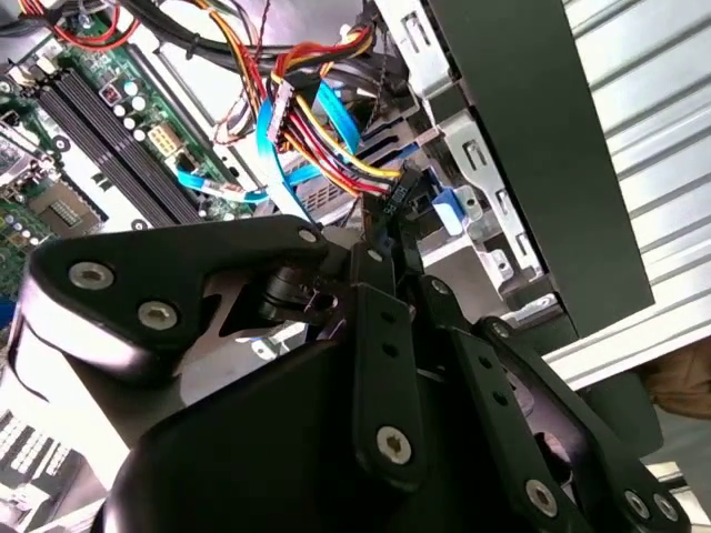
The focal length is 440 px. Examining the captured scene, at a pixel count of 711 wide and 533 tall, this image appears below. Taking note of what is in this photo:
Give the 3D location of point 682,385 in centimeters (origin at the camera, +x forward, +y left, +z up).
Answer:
(59.1, -44.7, -16.6)

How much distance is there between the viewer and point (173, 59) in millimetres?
288

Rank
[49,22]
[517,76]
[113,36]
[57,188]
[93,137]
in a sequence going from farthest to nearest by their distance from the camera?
[57,188], [93,137], [113,36], [49,22], [517,76]

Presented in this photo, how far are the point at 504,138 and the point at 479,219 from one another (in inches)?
1.78

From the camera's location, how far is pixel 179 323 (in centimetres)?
7.0

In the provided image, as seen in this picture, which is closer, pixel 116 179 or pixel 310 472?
pixel 310 472

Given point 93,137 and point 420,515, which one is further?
point 93,137

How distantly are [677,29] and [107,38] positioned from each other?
36.7 centimetres

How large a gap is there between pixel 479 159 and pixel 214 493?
0.142m

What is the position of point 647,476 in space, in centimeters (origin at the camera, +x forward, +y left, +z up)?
(8.9, -6.0, -4.4)

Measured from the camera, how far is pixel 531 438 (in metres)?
0.079

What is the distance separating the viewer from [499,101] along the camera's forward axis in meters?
0.150

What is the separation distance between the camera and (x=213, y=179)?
1.053ft

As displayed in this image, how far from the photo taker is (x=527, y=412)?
0.352 ft

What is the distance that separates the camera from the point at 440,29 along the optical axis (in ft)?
0.461

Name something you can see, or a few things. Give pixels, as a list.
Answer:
- black cable connector [397,193]

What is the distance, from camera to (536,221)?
17.2cm

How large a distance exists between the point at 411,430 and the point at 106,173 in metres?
0.318
